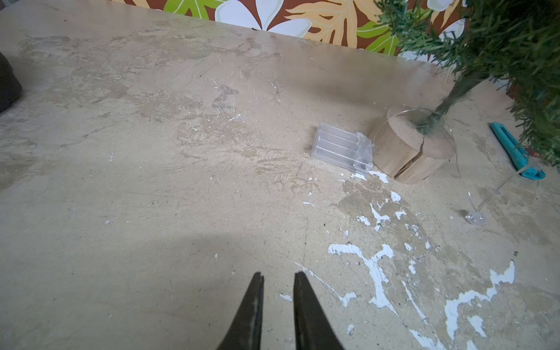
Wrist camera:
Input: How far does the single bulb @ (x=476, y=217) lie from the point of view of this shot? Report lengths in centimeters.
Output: ~25.7 cm
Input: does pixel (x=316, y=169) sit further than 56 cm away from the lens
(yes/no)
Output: No
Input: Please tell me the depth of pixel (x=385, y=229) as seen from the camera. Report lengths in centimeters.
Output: ~21.8 cm
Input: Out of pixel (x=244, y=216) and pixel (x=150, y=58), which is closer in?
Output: Pixel (x=244, y=216)
